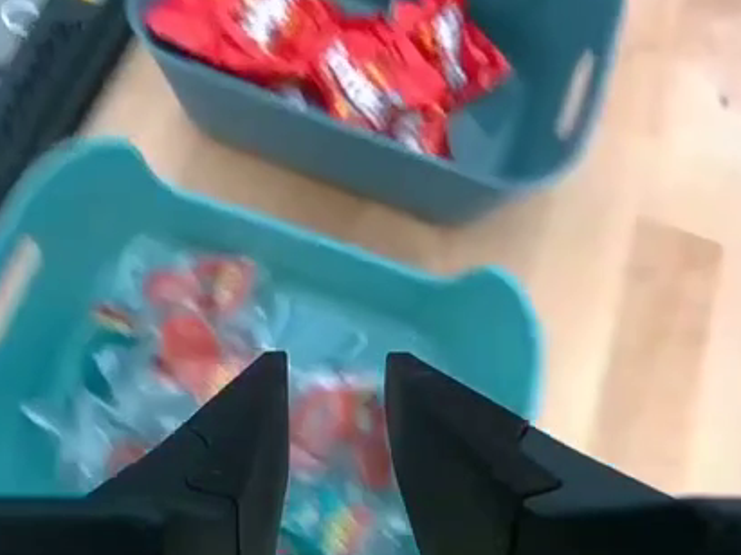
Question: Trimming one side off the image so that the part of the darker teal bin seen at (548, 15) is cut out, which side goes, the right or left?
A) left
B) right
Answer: B)

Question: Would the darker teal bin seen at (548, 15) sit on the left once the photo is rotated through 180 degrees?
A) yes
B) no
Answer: A)

